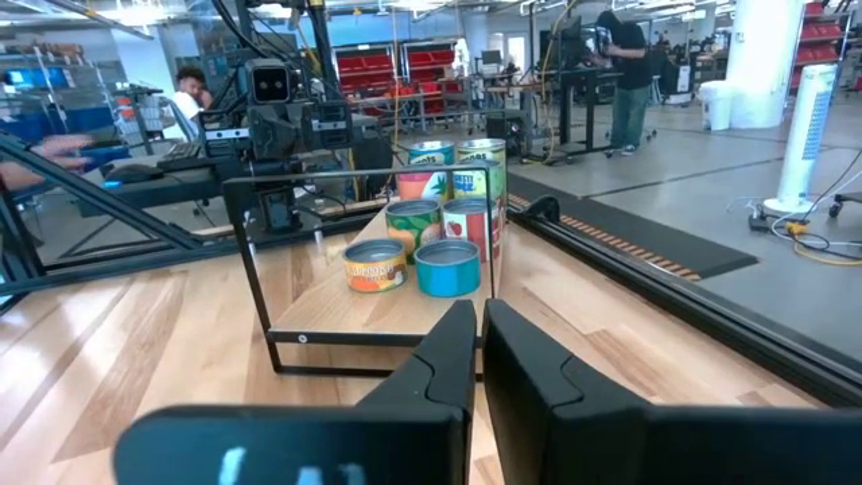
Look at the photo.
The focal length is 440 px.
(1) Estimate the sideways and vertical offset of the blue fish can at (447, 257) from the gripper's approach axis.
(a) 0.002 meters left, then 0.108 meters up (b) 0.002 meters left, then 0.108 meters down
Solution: (b)
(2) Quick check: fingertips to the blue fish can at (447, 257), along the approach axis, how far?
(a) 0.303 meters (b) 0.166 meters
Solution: (a)
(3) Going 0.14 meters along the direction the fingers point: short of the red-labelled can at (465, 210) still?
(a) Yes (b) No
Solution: (a)
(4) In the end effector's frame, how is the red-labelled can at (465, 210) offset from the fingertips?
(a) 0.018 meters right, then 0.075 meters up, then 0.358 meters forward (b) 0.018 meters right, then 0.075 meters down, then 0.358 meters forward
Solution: (b)
